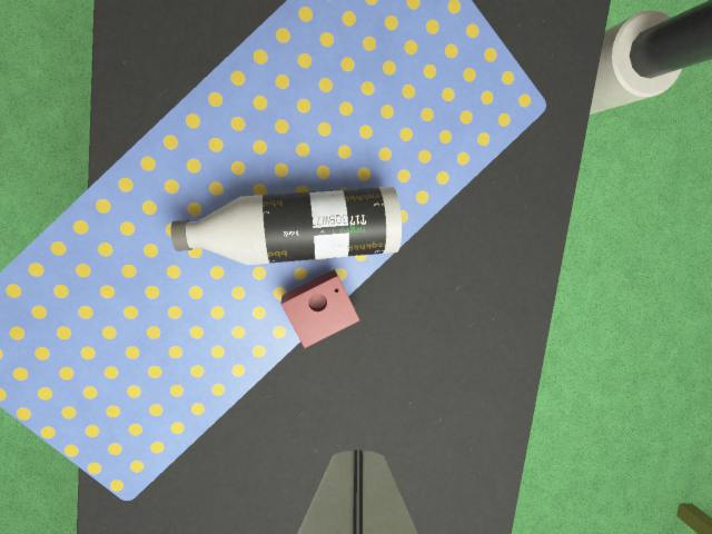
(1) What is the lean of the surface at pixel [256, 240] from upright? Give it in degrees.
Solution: About 76 deg.
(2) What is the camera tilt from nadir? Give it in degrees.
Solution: About 12 deg.
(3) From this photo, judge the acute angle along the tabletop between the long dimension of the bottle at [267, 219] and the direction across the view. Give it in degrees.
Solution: About 4 deg.
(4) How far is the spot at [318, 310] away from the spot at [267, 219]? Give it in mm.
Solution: About 111 millimeters.
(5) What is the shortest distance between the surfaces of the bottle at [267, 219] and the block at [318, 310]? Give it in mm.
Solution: About 18 millimeters.
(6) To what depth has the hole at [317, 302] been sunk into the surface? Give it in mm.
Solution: About 14 millimeters.
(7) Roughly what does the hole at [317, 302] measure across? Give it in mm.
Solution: About 19 millimeters.
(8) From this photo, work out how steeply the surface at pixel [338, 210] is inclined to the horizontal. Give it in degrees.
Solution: About 25 deg.
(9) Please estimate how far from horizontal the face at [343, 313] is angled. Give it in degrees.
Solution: About 0 deg.
